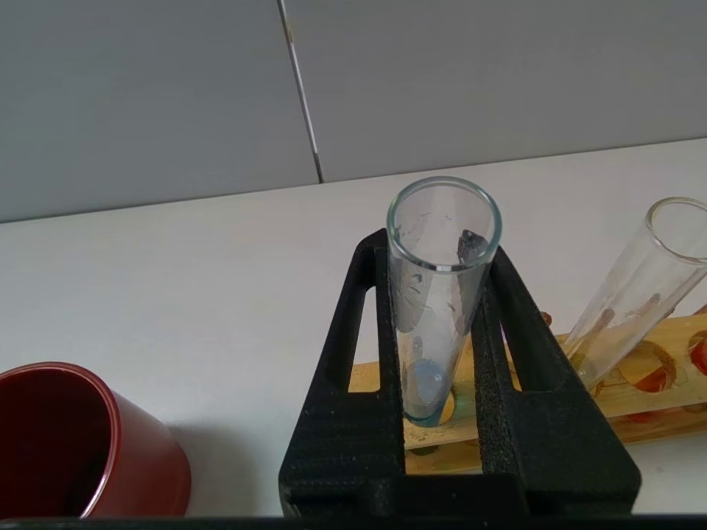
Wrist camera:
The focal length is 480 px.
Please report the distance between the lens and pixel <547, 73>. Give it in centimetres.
~30 centimetres
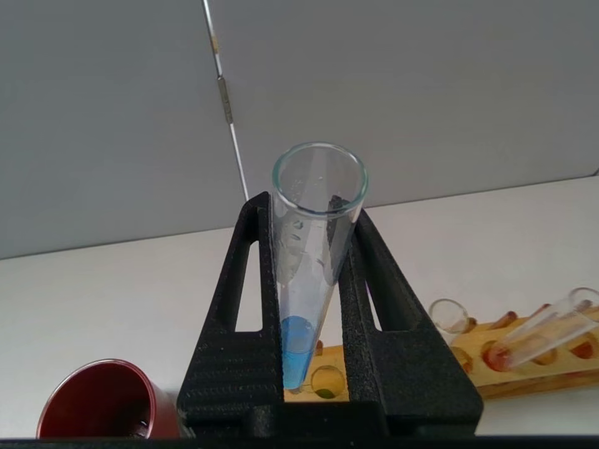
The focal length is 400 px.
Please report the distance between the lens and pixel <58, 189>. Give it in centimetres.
~37 centimetres
